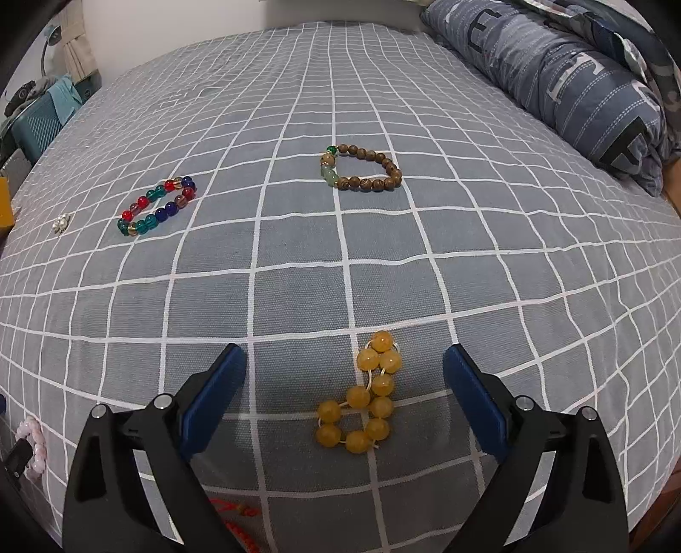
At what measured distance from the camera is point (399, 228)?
0.500 ft

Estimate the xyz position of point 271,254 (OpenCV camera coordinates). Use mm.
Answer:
(-41, -12, 138)

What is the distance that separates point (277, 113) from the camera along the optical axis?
25.6 centimetres

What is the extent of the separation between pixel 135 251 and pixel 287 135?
16.9 cm

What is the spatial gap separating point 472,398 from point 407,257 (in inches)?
3.28

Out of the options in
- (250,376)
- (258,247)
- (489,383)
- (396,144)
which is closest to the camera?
(489,383)

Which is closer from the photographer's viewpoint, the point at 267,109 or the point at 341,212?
the point at 341,212

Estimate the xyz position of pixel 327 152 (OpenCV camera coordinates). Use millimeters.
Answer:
(-16, -97, 188)

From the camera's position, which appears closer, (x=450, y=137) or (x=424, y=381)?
(x=424, y=381)

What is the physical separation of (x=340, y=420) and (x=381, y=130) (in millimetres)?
247

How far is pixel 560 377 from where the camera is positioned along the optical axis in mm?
105

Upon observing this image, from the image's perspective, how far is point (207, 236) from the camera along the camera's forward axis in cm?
14.3

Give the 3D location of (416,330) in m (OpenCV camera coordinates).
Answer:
(0.032, 0.025, 0.120)

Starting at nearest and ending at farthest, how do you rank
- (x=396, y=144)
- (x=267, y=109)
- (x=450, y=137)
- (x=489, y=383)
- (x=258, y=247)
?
(x=489, y=383) → (x=258, y=247) → (x=396, y=144) → (x=450, y=137) → (x=267, y=109)

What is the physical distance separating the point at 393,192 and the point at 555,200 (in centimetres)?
16.7

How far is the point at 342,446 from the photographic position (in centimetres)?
9.2

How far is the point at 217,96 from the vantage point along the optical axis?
319 millimetres

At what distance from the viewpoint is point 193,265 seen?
131 mm

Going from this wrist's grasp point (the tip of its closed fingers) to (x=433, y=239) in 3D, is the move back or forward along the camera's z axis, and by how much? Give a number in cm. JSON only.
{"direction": "forward", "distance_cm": 2.0}

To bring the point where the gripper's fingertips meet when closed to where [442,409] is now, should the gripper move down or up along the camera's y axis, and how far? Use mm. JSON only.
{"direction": "down", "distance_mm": 22}

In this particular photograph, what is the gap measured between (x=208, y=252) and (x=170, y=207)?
0.063 metres

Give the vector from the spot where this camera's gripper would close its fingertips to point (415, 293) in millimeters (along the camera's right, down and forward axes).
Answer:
(33, -28, 1)

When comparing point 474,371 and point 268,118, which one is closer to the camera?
point 474,371

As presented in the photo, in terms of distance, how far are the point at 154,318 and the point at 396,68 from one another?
1.998 feet

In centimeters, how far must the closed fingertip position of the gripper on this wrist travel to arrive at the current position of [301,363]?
2.9

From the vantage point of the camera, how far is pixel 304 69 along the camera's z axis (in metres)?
0.400

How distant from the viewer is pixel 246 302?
122mm
